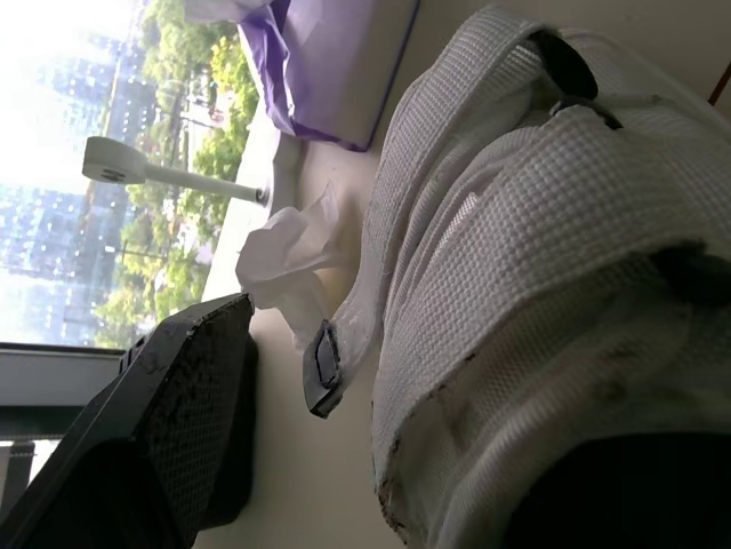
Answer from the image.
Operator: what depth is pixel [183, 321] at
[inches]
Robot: approximately 2.9 inches
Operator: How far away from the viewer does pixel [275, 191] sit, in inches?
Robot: approximately 13.5 inches
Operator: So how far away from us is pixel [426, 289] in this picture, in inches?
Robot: approximately 2.7 inches
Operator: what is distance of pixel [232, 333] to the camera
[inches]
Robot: approximately 3.5 inches
